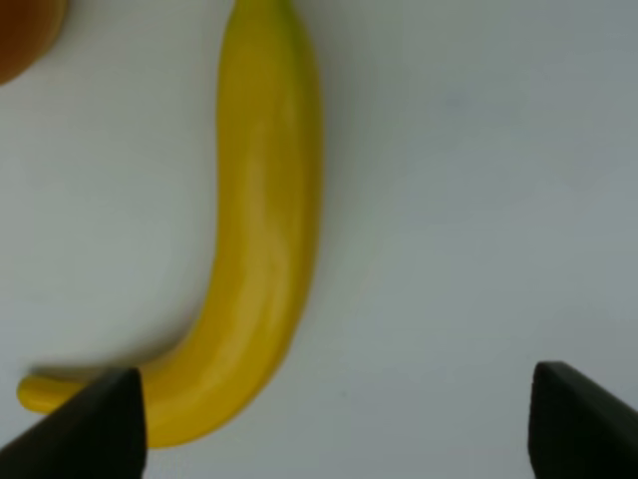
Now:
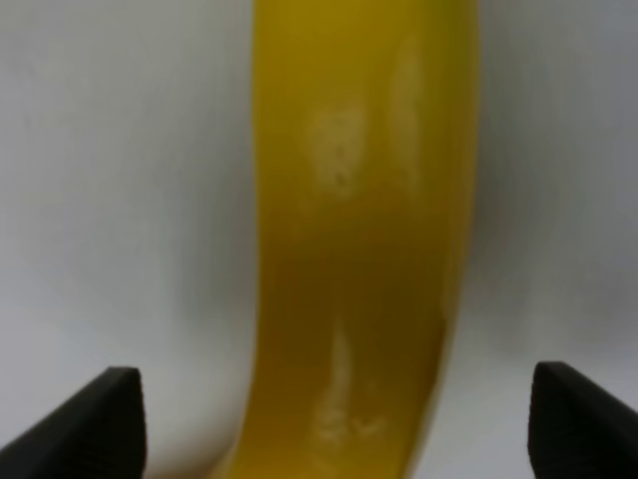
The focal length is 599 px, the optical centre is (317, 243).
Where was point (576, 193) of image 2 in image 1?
[380, 186]
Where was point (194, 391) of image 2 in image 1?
[170, 306]
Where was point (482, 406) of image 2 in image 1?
[340, 311]
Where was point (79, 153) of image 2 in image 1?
[111, 161]
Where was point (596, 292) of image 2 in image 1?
[395, 241]
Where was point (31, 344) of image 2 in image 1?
[70, 277]
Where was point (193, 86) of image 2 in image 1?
[178, 126]
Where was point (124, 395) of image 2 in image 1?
on the gripper
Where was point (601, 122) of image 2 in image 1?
[389, 150]
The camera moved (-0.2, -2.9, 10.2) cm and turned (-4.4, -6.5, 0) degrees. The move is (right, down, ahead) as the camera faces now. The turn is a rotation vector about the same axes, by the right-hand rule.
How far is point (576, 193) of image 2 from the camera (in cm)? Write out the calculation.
Same point in image 1: (380, 186)
Lens distortion: small
Corrected for the turn = (380, 186) rotated by (4.4, 6.5, 0) degrees = (451, 138)
Shift in x = 451 - 576 = -125 px
Pixels from centre = 451 - 317 = 134 px
Depth = (focal length × move right - pixels from centre × move ahead) / shift = (599 × (-0.2) - 134 × 10.2) / (-125) = (-119.8 - 1366.8) / (-125) = -1486.6 / (-125) = 11.9 cm
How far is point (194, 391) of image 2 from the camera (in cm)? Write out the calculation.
Same point in image 1: (170, 306)
Lens distortion: small
Corrected for the turn = (170, 306) rotated by (4.4, 6.5, 0) degrees = (241, 259)
Shift in y = 259 - 391 = -132 px
Pixels from centre = 259 - 243 = 16 px
Depth = (focal length × move down - pixels from centre × move ahead) / shift = (599 × (-2.9) - 16 × 10.2) / (-132) = (-1737.1 - 163.2) / (-132) = -1900.3 / (-132) = 14.4 cm
